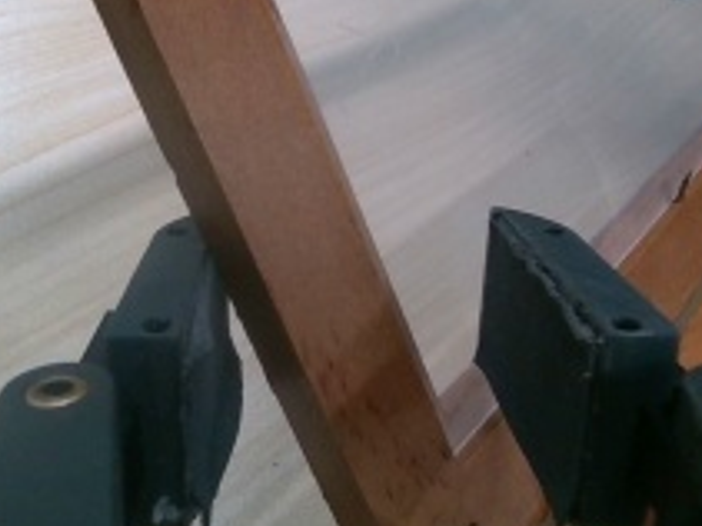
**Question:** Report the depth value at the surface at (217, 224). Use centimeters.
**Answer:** 8.1cm

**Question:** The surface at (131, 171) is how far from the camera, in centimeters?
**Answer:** 19.4cm

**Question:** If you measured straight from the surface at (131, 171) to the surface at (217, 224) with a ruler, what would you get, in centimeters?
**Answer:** 12.4cm

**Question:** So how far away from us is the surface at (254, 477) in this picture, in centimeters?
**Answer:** 15.6cm

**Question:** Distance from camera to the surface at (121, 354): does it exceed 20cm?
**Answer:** no

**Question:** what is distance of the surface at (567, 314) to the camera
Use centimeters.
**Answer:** 7.7cm

